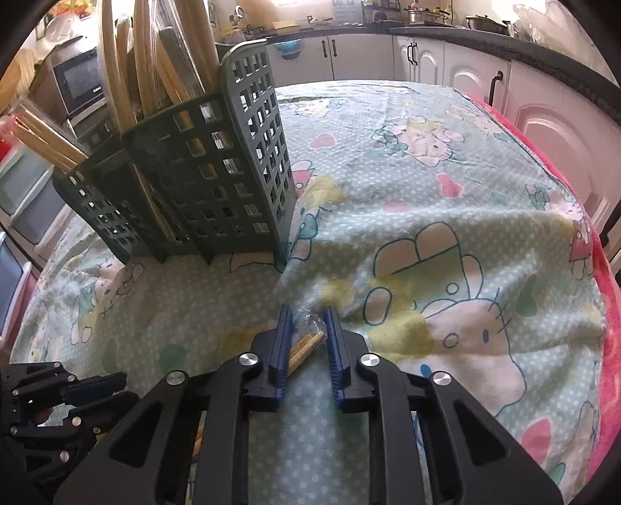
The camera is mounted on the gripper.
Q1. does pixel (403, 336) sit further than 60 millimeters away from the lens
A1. yes

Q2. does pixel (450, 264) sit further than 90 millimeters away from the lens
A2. yes

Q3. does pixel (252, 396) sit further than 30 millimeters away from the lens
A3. yes

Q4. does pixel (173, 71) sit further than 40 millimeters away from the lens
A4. yes

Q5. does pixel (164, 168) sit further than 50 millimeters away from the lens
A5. yes

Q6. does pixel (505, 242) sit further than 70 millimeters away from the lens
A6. yes

